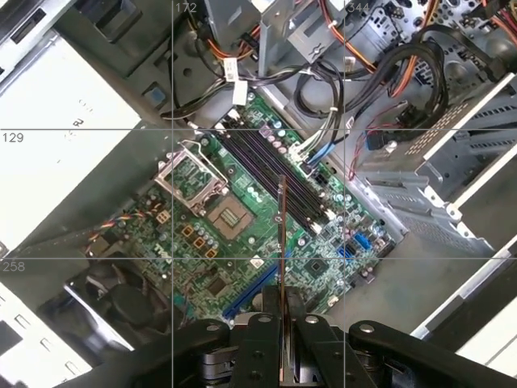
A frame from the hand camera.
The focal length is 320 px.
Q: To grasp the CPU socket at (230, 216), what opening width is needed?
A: About 3.9 cm
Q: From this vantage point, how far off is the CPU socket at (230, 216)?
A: About 36.0 cm
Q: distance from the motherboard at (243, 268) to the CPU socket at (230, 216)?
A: About 6.1 cm
